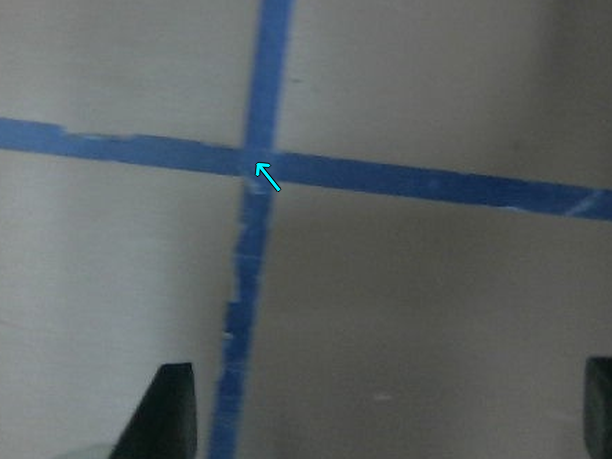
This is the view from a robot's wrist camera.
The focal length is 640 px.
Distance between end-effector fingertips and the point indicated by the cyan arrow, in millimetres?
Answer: 80
